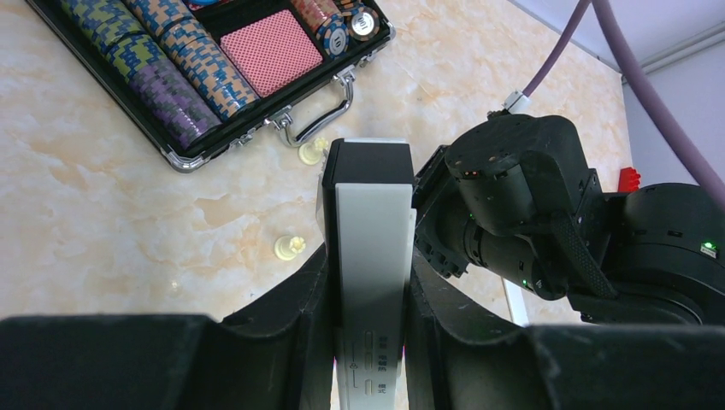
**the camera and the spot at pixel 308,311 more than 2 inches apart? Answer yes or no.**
yes

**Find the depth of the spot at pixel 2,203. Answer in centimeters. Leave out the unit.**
26.4

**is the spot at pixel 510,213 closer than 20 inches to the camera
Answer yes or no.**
yes

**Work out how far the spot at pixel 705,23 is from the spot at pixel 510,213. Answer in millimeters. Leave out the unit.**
830

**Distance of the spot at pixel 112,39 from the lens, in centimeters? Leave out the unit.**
28.0

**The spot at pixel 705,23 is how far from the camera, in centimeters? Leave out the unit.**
70.5

